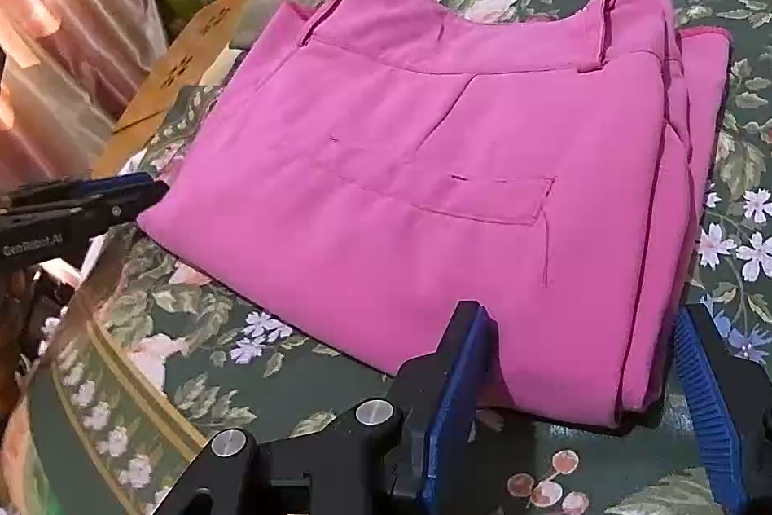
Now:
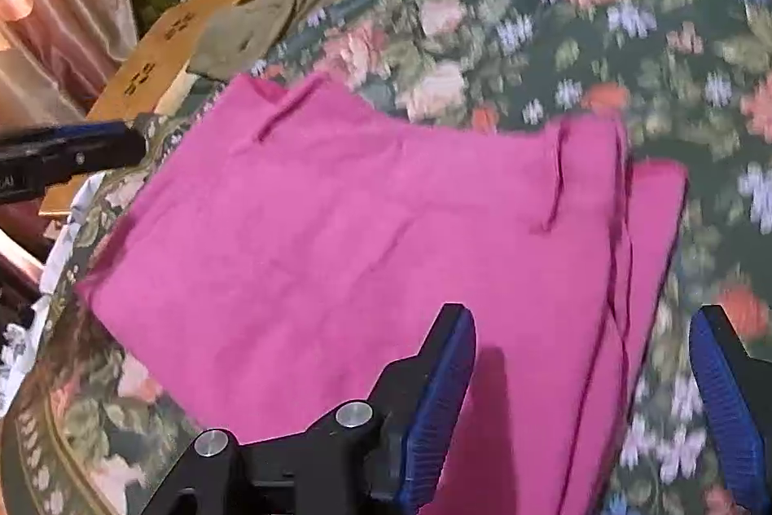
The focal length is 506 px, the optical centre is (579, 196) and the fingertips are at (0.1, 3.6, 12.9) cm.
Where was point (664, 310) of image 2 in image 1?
[724, 138]
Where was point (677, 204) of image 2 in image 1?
[725, 57]
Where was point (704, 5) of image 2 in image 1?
out of view
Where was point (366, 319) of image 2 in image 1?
[429, 169]
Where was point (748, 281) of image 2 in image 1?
out of view
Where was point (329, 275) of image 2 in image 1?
[386, 139]
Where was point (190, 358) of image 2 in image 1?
[244, 240]
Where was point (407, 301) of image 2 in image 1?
[467, 150]
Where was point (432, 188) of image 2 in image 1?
[481, 59]
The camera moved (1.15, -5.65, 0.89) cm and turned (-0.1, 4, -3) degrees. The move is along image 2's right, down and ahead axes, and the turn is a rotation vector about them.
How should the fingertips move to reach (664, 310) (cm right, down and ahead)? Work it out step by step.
In image 1: (724, 138)
Lens distortion: small
With the camera's turn undone = (724, 138) rotated by (0.1, -4, 3) degrees = (689, 145)
Shift in y = 145 - 310 = -165 px
Pixels from centre = 145 - 196 = -51 px
Depth = (focal length × move down - pixels from centre × move ahead) / shift = (506 × (-5.65) - (-51) × 0.89) / (-165) = (-2858.9 - (-45.39)) / (-165) = -2813.51 / (-165) = 17.1 cm
Right of the camera ≈ 2.9 cm
Down from the camera ≈ 4.0 cm
From the fingertips = (right, down, depth) - fingertips = (2.9, 4.0, 17.1) - (0.1, 3.6, 12.9) = (2.8, 0.4, 4.2) cm
Between the fingers? no
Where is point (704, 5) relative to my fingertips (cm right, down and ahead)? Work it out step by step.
In image 1: out of view, so can't triangulate
Estimated depth ≈ 26.5 cm
Right of the camera ≈ 7.0 cm
Down from the camera ≈ -10.8 cm
From the fingertips = (right, down, depth) - fingertips = (7.0, -10.8, 26.5) - (0.1, 3.6, 12.9) = (6.9, -14.4, 13.6) cm
Between the fingers? no
